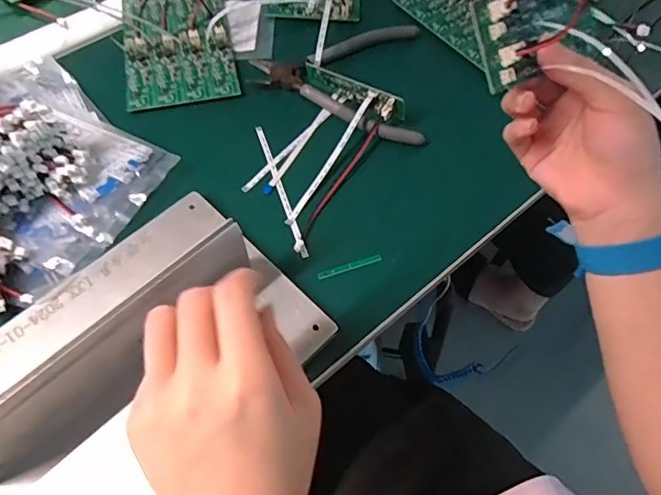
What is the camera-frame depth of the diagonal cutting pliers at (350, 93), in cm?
40.4
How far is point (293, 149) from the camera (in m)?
0.341
